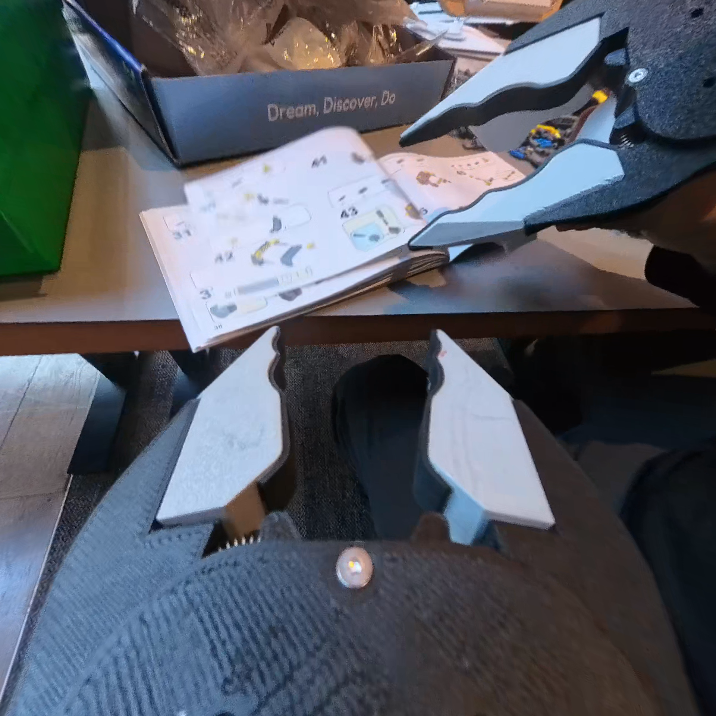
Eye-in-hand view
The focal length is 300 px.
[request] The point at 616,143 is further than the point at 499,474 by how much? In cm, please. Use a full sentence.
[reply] Relative to the camera, the point at 616,143 is deeper than the point at 499,474 by 7.0 cm.
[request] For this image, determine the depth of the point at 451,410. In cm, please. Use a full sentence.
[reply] From the lens, the point at 451,410 is about 8.6 cm away.
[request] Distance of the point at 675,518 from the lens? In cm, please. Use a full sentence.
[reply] As far as I can tell, the point at 675,518 is 21.0 cm from the camera.
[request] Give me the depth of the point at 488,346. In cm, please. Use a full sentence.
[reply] The camera's distance to the point at 488,346 comes out to 105.6 cm.
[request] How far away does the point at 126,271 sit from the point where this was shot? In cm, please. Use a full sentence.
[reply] The depth of the point at 126,271 is 18.4 cm.
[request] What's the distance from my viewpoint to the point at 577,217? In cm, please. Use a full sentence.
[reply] The point at 577,217 lies at roughly 13.9 cm from the camera.
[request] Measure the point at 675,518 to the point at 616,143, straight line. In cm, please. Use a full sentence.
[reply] Between the point at 675,518 and the point at 616,143, the distance is 24.5 cm.
